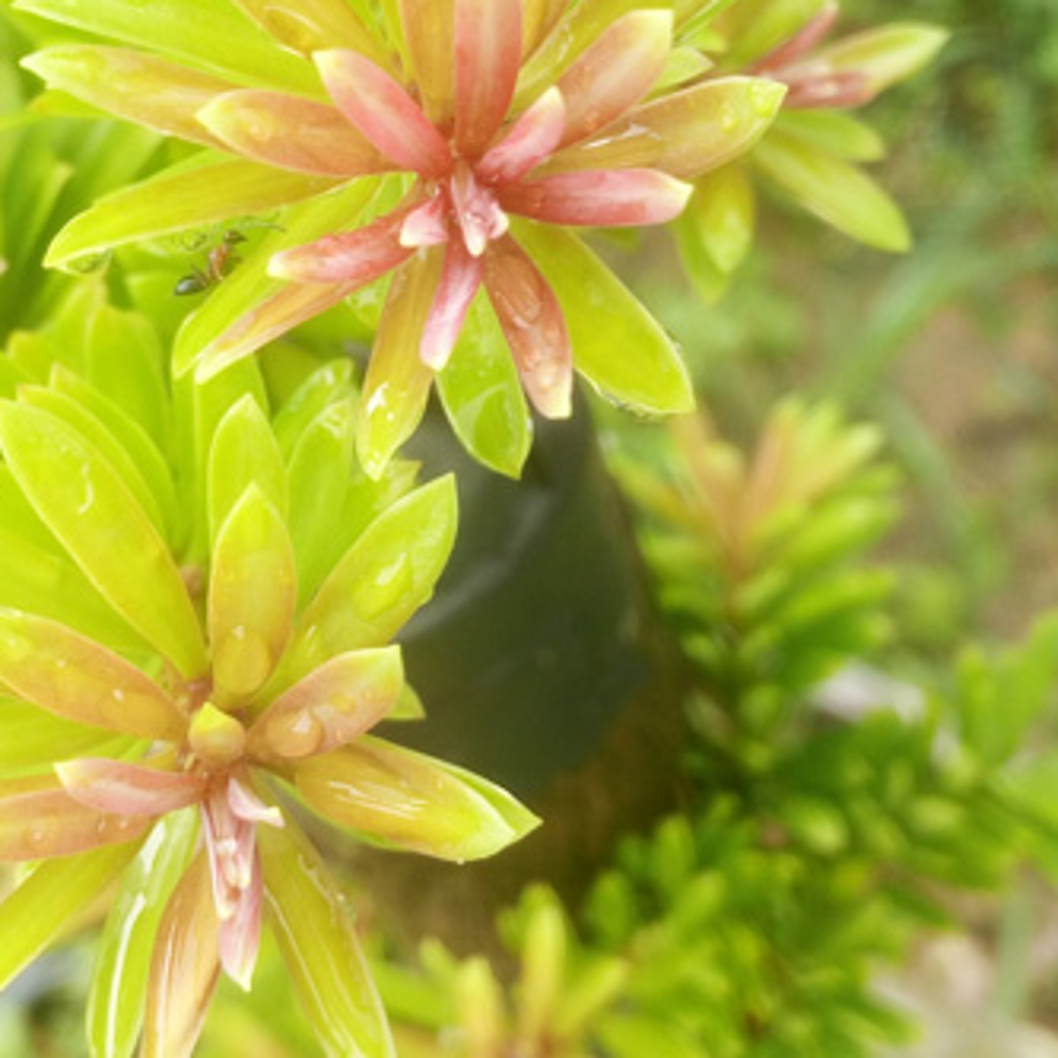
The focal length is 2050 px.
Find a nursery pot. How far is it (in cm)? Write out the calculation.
Position in the image: (535, 678)
Edge pixels: (478, 945), (579, 405)
Span in the image = √((579 − 478)² + (945 − 405)²) = 549 px
Physical span ≈ 7.6 cm
Depth = focal length × physical span ÷ span in the image = 2050 × 7.6 ÷ 549 = 28.4 cm
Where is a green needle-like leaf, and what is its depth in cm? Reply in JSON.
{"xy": [328, 970], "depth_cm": 22.2}
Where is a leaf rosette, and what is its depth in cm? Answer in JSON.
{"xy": [144, 700], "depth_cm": 21.8}
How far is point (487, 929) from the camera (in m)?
0.317
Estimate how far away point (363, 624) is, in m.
0.219
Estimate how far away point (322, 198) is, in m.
0.222
